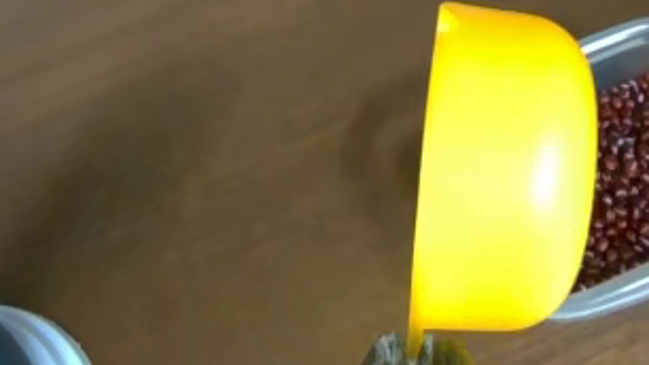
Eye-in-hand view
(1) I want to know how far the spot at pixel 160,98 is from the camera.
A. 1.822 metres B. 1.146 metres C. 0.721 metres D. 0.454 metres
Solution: D
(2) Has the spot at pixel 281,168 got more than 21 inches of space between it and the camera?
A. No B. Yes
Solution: A
